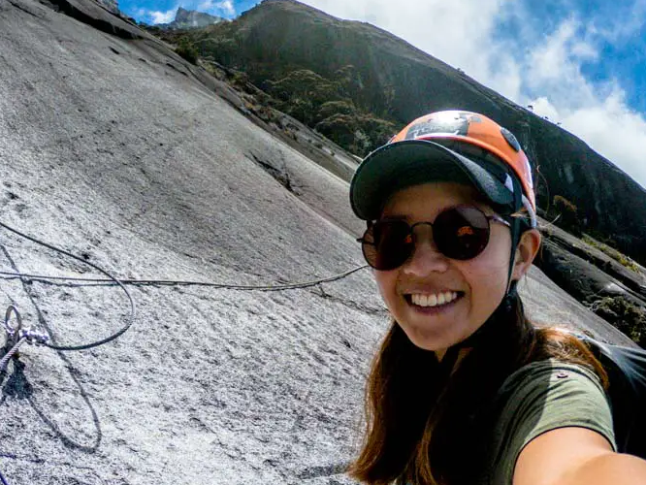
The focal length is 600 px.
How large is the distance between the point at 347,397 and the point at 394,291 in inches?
137

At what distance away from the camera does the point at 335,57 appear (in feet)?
125

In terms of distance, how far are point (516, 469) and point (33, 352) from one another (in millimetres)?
3649

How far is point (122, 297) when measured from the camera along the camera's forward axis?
5109 mm

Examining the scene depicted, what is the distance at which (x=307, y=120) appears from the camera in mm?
28772

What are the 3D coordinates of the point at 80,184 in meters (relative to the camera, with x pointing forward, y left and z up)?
(6.95, 2.84, 0.68)

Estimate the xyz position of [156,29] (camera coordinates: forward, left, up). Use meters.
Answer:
(35.15, 9.92, 12.70)

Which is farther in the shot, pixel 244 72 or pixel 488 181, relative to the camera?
pixel 244 72

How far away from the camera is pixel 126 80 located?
11.6 metres

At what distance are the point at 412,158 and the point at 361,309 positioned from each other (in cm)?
573

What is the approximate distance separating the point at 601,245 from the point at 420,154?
96.8ft

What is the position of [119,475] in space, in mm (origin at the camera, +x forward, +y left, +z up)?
(3394, 1146, -1311)

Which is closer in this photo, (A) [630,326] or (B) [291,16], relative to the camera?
(A) [630,326]

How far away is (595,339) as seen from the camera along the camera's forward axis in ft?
5.49

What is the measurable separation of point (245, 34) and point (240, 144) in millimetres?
31421

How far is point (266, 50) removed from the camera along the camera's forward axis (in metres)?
39.3

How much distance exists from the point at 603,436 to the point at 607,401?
0.72 ft

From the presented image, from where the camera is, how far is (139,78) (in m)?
12.3

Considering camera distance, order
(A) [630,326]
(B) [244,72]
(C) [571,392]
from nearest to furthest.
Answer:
(C) [571,392], (A) [630,326], (B) [244,72]

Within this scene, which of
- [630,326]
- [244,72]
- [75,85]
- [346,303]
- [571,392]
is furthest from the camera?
[244,72]

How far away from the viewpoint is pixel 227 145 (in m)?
10.7

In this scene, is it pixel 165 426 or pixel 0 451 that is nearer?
pixel 0 451

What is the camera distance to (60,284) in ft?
16.2
